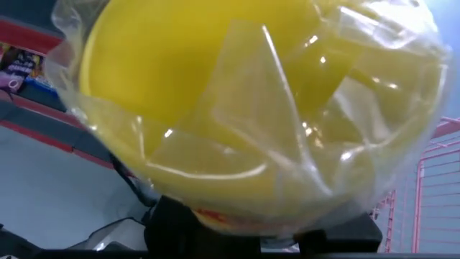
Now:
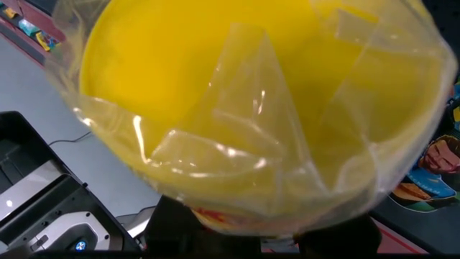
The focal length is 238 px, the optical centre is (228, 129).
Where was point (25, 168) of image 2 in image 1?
out of view
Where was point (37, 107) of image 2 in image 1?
out of view
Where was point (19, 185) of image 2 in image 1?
out of view
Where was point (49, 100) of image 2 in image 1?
out of view
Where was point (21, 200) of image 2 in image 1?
out of view
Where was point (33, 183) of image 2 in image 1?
out of view
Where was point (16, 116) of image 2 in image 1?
out of view
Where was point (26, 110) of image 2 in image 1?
out of view
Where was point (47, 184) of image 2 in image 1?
out of view
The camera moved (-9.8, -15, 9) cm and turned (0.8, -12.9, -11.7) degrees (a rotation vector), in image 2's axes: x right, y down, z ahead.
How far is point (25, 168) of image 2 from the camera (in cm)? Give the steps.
Match in image 1: out of view, so can't triangulate
Estimated depth ≈ 46.9 cm
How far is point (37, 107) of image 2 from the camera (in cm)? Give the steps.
Match in image 1: out of view, so can't triangulate
Estimated depth ≈ 148.6 cm
